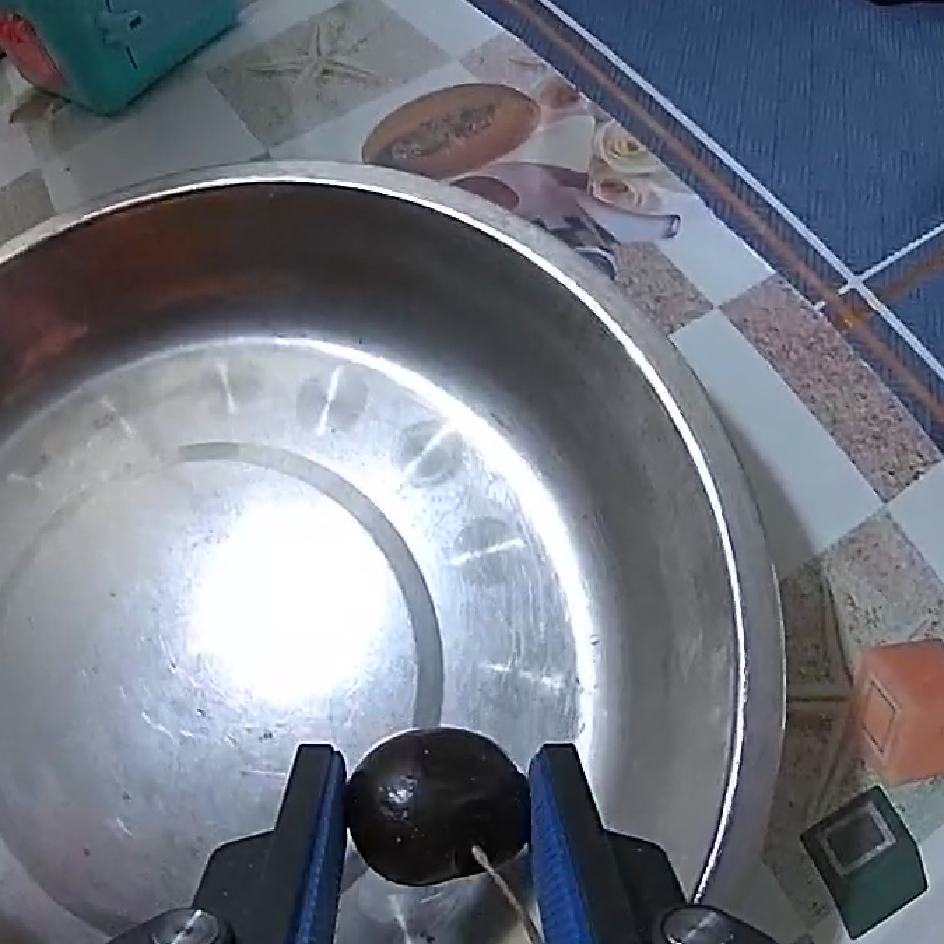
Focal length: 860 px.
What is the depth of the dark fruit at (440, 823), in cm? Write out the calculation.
Physical size: about 2.2 cm
Edges: (416, 730), (455, 876)
Size in pixels = sqrt((455 - 416)^2 + (876 - 730)^2) = 151 px
Distance from the camera = focal length * physical size / size in pixels = 860 * 2.2 / 151 = 12.5 cm
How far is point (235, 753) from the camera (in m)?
0.174
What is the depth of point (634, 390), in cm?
15.7
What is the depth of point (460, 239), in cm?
17.6
